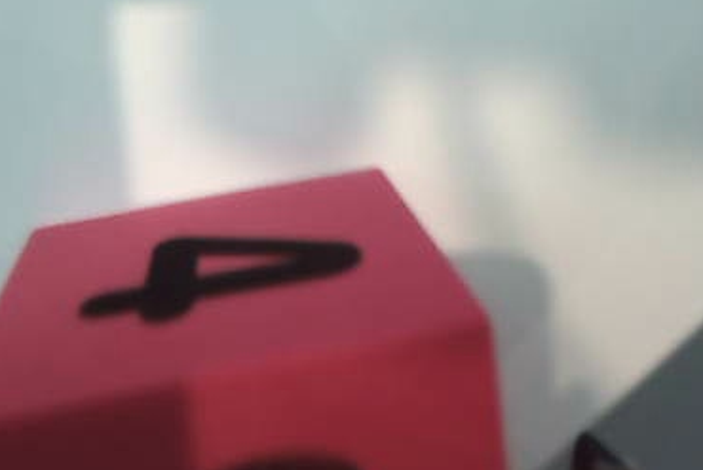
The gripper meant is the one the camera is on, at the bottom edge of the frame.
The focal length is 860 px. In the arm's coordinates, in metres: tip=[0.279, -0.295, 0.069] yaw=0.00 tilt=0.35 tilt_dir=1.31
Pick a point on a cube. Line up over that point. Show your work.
Cube: at (230, 391)
Going straight down, the gripper lands at: (228, 464)
Error right in the picture ≈ 0.000 m
Error up in the picture ≈ 0.016 m
Picture right, in the arm's axes = (cos(yaw), sin(yaw)) = (cos(0.00), sin(0.00)) = (1.000, 0.000)
Picture up, in the arm's axes = (-sin(yaw), cos(yaw)) = (0.000, 1.000)
Move = error right × picture right + error up × picture up = 0.000 × (1.000, 0.000) + 0.016 × (0.000, 1.000) = (0.000, 0.016) m
Target = tip + move = (0.279, -0.295) + (0.000, 0.016) = (0.279, -0.279) m
Length of the move = √(0.000² + 0.016²) = 0.016 m
Lined up before the move (within 0.02 m)? 0.016 < 0.02, so yes
